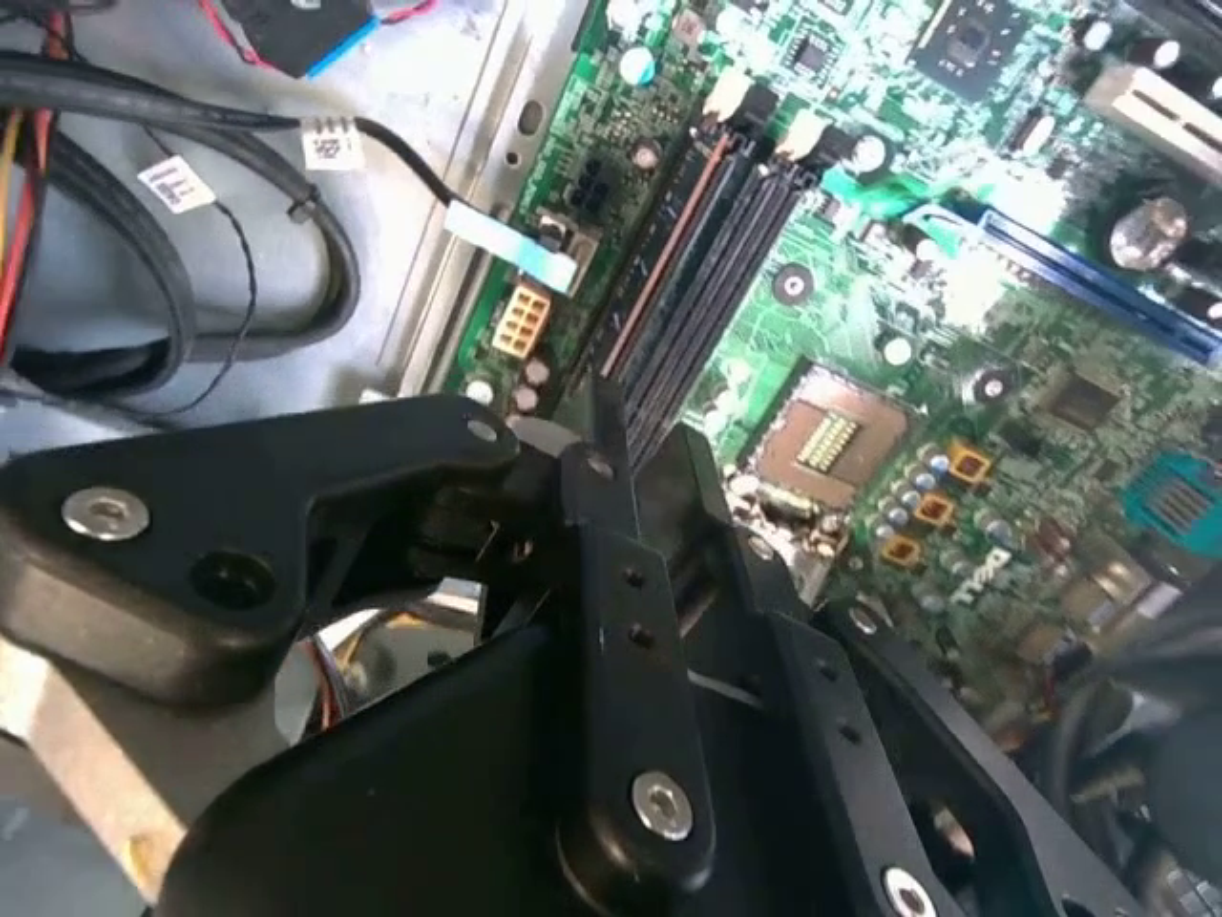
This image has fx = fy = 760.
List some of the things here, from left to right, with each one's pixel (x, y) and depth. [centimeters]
1. black cable: [104, 373], 20.8 cm
2. black cable: [119, 419], 18.6 cm
3. black cable: [146, 367], 21.0 cm
4. black cable: [210, 346], 21.8 cm
5. black cable: [237, 146], 18.9 cm
6. black cable: [344, 702], 23.6 cm
7. black cable: [426, 612], 27.1 cm
8. black RAM module: [671, 352], 21.9 cm
9. green motherboard: [967, 379], 23.3 cm
10. black cable: [1173, 661], 21.0 cm

